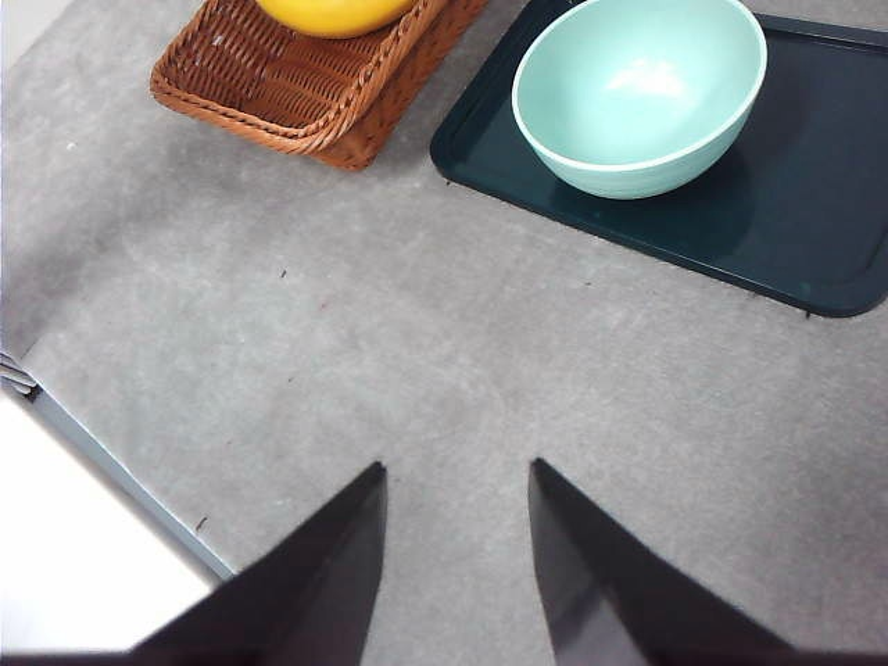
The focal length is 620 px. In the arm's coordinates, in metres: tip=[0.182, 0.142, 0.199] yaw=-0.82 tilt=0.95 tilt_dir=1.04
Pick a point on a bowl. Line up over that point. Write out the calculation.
Bowl: at (638, 90)
Where the gripper would land: (607, 596)
Gap right in the image ≈ 0.051 m
Gap up in the image ≈ 0.264 m
Image right, in the arm's axes = (cos(yaw), sin(yaw)) = (cos(-0.82), sin(-0.82)) = (0.682, -0.731)
Image up, in the arm's axes = (-sin(yaw), cos(yaw)) = (0.731, 0.682)
Move = gap right * image right + gap up * image up = 0.051 * (0.682, -0.731) + 0.264 * (0.731, 0.682) = (0.228, 0.143) m
Goal = tip + move = (0.182, 0.142) + (0.228, 0.143) = (0.410, 0.285) m
Length of the move = sqrt(0.228^2 + 0.143^2) = 0.269 m
Lined up to begin with (within 0.02 m)? 0.269 >= 0.02, so no
